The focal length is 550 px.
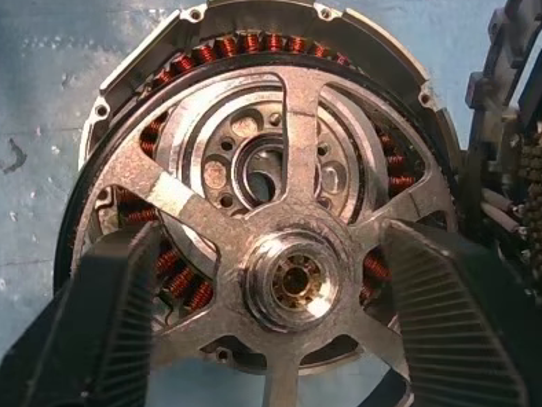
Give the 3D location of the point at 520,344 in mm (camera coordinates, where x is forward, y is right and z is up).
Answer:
(68, 29, -17)

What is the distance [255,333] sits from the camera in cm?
10.1

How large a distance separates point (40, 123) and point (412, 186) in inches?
4.06

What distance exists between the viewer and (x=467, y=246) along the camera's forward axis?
90 mm

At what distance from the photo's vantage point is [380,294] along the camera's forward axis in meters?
0.112

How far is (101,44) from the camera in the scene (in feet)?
0.517

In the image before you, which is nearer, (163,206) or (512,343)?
(512,343)

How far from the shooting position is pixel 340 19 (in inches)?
5.35

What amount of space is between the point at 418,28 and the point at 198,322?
139 millimetres

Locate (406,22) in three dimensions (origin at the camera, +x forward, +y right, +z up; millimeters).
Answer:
(190, 46, 62)

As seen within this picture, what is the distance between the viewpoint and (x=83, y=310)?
69mm

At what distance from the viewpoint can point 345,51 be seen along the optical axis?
143mm

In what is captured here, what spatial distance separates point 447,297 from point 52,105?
0.120m

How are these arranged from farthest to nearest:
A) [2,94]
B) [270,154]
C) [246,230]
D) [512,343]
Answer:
1. [2,94]
2. [270,154]
3. [246,230]
4. [512,343]

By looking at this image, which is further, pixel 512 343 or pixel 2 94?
pixel 2 94

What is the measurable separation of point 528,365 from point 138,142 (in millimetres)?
74

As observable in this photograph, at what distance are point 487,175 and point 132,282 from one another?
0.076 m

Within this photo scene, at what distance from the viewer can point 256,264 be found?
9.8 cm

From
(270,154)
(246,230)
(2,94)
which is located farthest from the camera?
(2,94)

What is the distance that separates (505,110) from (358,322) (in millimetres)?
52

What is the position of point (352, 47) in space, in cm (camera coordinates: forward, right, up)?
(14.2, 2.1, 4.0)

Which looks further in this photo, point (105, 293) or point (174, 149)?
point (174, 149)

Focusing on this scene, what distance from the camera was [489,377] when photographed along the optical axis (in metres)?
0.069
